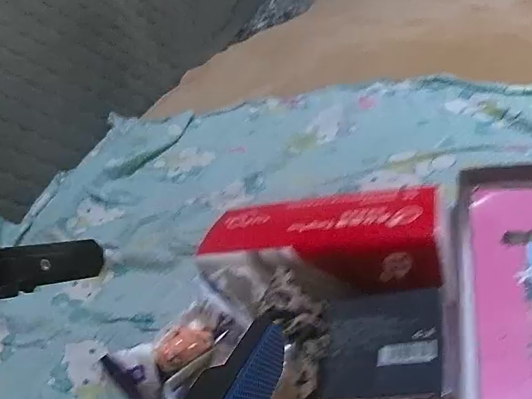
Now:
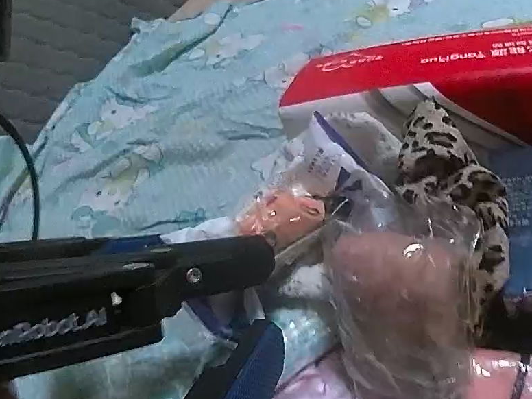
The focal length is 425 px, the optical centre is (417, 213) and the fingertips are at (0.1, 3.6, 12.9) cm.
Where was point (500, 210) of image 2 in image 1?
[315, 346]
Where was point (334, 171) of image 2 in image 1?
[216, 313]
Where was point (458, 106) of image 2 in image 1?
[309, 265]
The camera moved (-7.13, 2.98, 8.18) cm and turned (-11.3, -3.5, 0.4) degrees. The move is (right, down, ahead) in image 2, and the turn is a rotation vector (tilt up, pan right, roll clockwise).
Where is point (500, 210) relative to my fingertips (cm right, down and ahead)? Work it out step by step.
In image 1: (315, 346)
Lens distortion: small
With the camera's turn undone = (315, 346) rotated by (11.3, 3.5, -0.4) degrees = (346, 258)
Shift in x = 346 - 500 = -154 px
Pixels from centre = 346 - 417 = -71 px
Depth = (focal length × move right - pixels from centre × move ahead) / shift = (425 × (-7.13) - (-71) × 8.18) / (-154) = (-3030.25 - (-580.78)) / (-154) = -2449.47 / (-154) = 15.9 cm
Right of the camera = (x - centre x) × depth / focal length = (500 - 417) × 15.9 / 425 = 3.1 cm
Down from the camera = (y - centre y) × depth / focal length = (210 - 213) × 15.9 / 425 = -0.1 cm
Offset = (right, down, depth) - fingertips = (3.1, -0.1, 15.9) - (0.1, 3.6, 12.9) = (3.0, -3.7, 3.0) cm
Between the fingers? no
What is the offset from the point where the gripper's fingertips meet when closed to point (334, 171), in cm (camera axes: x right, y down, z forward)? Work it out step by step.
In image 1: (216, 313)
Lens distortion: too large to triangulate
Depth ≈ 16.4 cm
Right of the camera = (x - centre x) × depth / focal length = (334 - 417) × 16.4 / 425 = -3.2 cm
Down from the camera = (y - centre y) × depth / focal length = (171 - 213) × 16.4 / 425 = -1.6 cm
Offset = (right, down, depth) - fingertips = (-3.2, -1.6, 16.4) - (0.1, 3.6, 12.9) = (-3.3, -5.2, 3.5) cm
Between the fingers? no
